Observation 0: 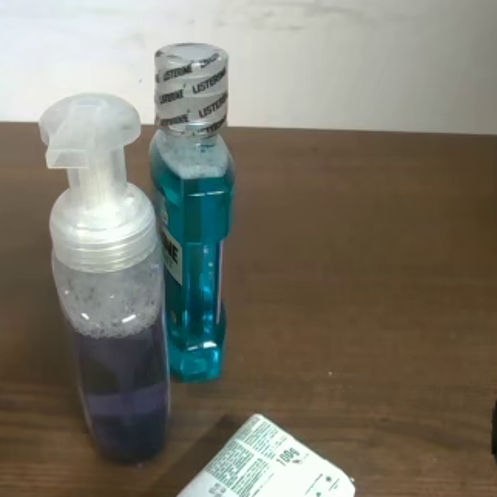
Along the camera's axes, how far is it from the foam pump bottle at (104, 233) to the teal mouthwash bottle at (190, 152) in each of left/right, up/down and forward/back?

Right by 3.0 centimetres, up by 3.5 centimetres, forward by 3.3 centimetres.

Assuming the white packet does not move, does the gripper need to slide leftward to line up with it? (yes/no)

No.

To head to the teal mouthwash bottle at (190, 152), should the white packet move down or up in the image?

Up.

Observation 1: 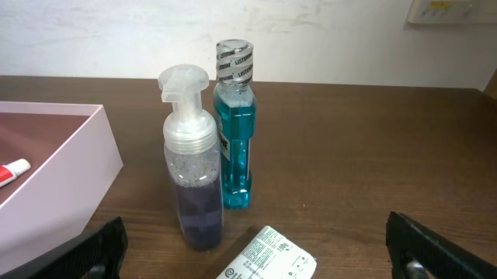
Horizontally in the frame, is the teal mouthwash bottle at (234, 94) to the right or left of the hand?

Left.

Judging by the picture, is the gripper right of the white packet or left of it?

Left.

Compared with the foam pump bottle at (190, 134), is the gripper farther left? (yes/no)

No.

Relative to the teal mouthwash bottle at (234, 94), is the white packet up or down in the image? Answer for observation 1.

Down.

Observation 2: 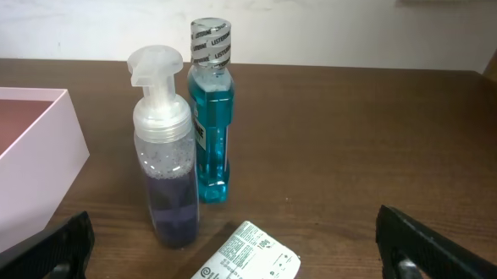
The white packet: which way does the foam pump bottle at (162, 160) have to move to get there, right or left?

Right.

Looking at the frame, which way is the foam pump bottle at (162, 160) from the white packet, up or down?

Up.

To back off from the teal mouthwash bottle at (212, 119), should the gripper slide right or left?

Right.

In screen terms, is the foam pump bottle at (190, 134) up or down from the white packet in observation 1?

Up.

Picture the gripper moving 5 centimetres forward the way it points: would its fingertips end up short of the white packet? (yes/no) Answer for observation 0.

Yes.

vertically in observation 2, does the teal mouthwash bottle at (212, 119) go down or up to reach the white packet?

Down.

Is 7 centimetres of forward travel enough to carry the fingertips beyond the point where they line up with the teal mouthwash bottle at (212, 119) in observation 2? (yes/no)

No.

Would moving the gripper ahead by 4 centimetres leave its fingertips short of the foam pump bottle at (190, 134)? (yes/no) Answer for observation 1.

Yes.

